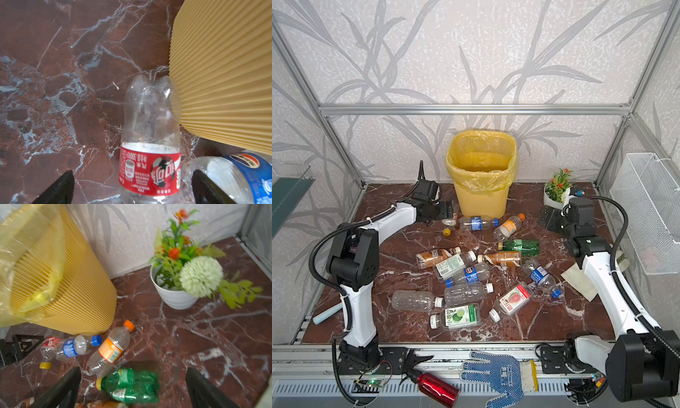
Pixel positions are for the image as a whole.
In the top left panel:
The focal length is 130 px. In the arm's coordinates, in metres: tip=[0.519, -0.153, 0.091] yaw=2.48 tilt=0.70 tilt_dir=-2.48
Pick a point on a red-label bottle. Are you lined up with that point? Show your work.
Red-label bottle: pixel (149, 149)
Going straight down, the gripper lands at: (127, 171)
Error right in the picture ≈ 0.018 m
Error up in the picture ≈ 0.018 m
Picture right, in the arm's axes = (cos(yaw), sin(yaw)) = (cos(2.48), sin(2.48)) = (-0.789, 0.614)
Picture up, in the arm's axes = (-sin(yaw), cos(yaw)) = (-0.614, -0.789)
Move = error right * picture right + error up * picture up = 0.018 * (-0.789, 0.614) + 0.018 * (-0.614, -0.789) = (-0.025, -0.003) m
New position = tip + move = (0.519, -0.153) + (-0.025, -0.003) = (0.494, -0.156) m
Distance to move = sqrt((-0.025)^2 + (-0.003)^2) = 0.025 m
Lined up (within 0.02 m)? 0.025 >= 0.02, so no
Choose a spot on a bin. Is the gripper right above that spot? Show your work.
Bin: pixel (250, 68)
Going straight down, the gripper lands at: (127, 171)
Error right in the picture ≈ 0.065 m
Error up in the picture ≈ 0.066 m
Picture right, in the arm's axes = (cos(yaw), sin(yaw)) = (cos(2.48), sin(2.48)) = (-0.789, 0.614)
Picture up, in the arm's axes = (-sin(yaw), cos(yaw)) = (-0.614, -0.789)
Move = error right * picture right + error up * picture up = 0.065 * (-0.789, 0.614) + 0.066 * (-0.614, -0.789) = (-0.092, -0.012) m
New position = tip + move = (0.519, -0.153) + (-0.092, -0.012) = (0.427, -0.165) m
Distance to move = sqrt((-0.092)^2 + (-0.012)^2) = 0.093 m
Lined up (within 0.02 m)? 0.093 >= 0.02, so no
